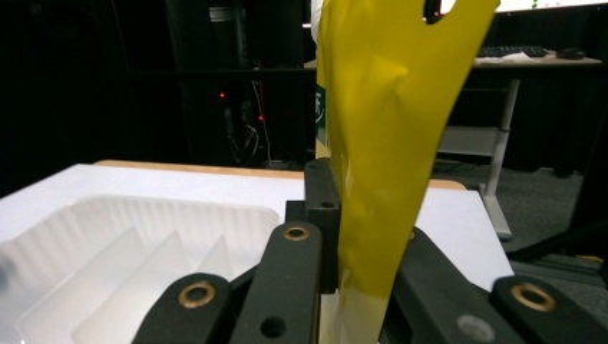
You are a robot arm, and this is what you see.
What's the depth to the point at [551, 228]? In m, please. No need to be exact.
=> 1.4
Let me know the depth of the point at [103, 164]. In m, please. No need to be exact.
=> 0.7
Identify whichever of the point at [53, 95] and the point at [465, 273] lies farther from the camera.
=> point at [53, 95]
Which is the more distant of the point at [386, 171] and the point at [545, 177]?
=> point at [545, 177]
